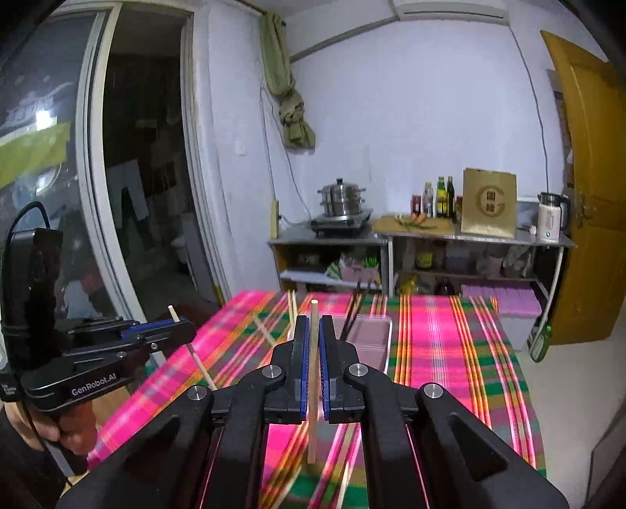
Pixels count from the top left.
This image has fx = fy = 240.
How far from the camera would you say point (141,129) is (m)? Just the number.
1.97
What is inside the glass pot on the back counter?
The pot is metal, not glass.
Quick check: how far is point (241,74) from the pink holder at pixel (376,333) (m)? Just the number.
1.57
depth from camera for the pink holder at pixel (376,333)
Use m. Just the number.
0.36
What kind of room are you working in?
A kitchen-like room with white walls.
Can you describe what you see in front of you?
Dark gripper jaws hold a thin wooden stick above a table with a colourful checked cloth, where more sticks and a rectangular tray are lying. On the left, a hand holds another gripper labelled GenrobotAI. Behind the table are counters with a pot, bottles, a paper bag and a kettle, with a sliding glass door to the left and a wooden door to the right.
